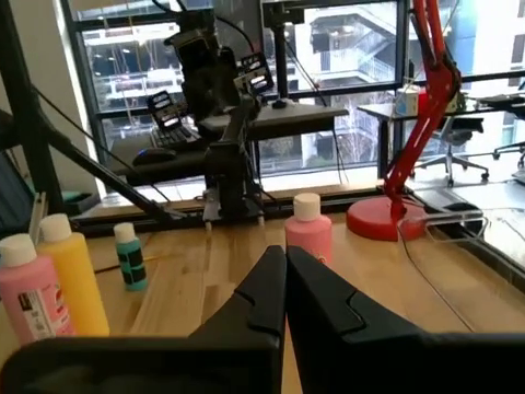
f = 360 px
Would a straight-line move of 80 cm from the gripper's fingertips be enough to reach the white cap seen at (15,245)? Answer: yes
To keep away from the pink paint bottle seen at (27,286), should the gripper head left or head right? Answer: right
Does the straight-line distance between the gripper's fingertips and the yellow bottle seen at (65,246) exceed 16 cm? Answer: yes
